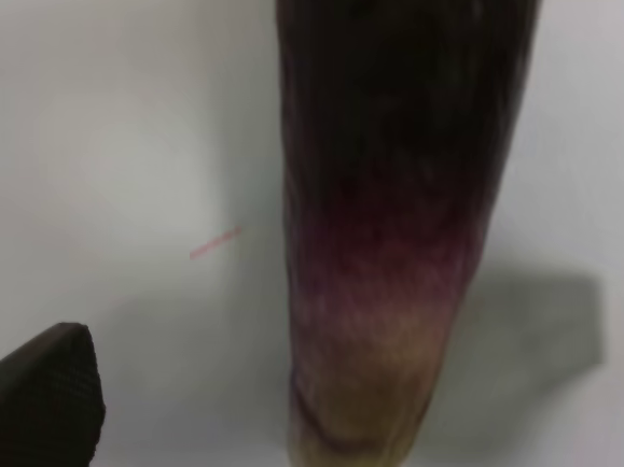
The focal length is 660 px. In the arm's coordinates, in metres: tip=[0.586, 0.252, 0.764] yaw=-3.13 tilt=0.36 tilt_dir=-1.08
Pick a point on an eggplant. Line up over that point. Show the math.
Eggplant: pixel (389, 270)
Where the gripper would land: (368, 362)
Offset right in the image ≈ 0.006 m
Offset up in the image ≈ 0.021 m
Image right, in the arm's axes = (cos(yaw), sin(yaw)) = (cos(-3.13), sin(-3.13)) = (-1.000, -0.012)
Image up, in the arm's axes = (-sin(yaw), cos(yaw)) = (0.012, -1.000)
Move = offset right · image right + offset up · image up = 0.006 · (-1.000, -0.012) + 0.021 · (0.012, -1.000) = (-0.006, -0.021) m
Target = tip + move = (0.586, 0.252) + (-0.006, -0.021) = (0.580, 0.231) m
Distance to move = √((-0.006)² + (-0.021)²) = 0.022 m
Lined up before moving (within 0.02 m)? 0.022 ≥ 0.02, so no
